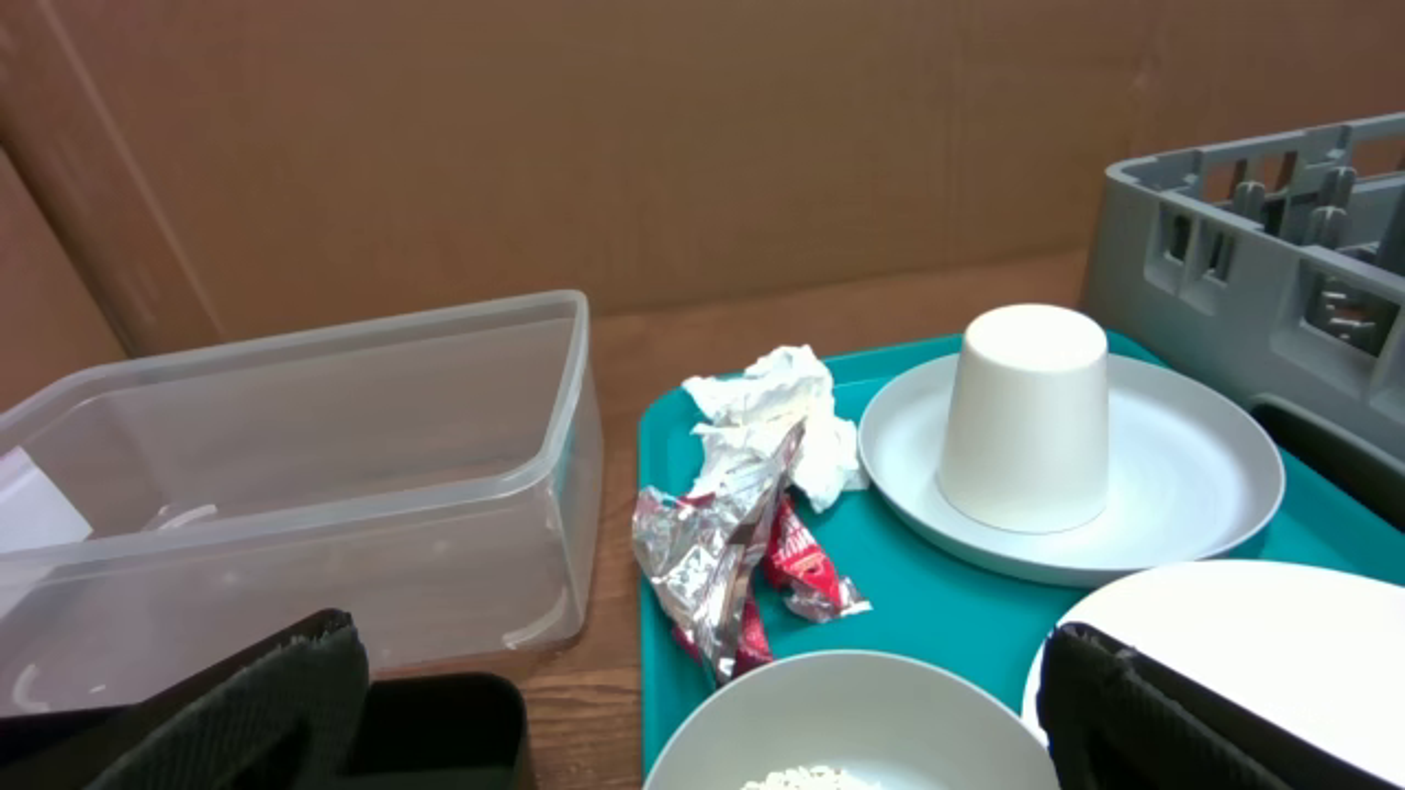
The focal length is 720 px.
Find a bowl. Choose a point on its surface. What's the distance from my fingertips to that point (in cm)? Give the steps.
Where the fingertips would meet: pixel (697, 650), depth ≈ 9.5 cm
Bowl: pixel (861, 712), depth ≈ 22.8 cm
Forward = object depth − fingertip depth = 22.8 − 9.5 = 13.3 cm
Right of the fingertips ≈ 5.1 cm
Down from the fingertips ≈ 6.7 cm
Straight-line distance = √(forward² + right² + down²) = √(13.3² + 5.1² + 6.7²) = 15.7 cm
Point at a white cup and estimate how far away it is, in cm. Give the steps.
Location: (1021, 475)
Edge pixels: (1023, 306), (1023, 532)
Span in pixels = 532 − 306 = 226 px
Real span ≈ 10.2 cm
Distance from the camera = focal length × real span ÷ span in pixels = 720 × 10.2 ÷ 226 = 32.5 cm
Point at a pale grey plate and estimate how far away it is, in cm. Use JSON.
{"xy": [1197, 464], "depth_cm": 34.3}
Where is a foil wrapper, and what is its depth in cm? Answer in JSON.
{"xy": [699, 534], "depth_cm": 29.3}
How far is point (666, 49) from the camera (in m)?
0.529
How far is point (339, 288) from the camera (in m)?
0.630
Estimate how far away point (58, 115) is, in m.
0.567
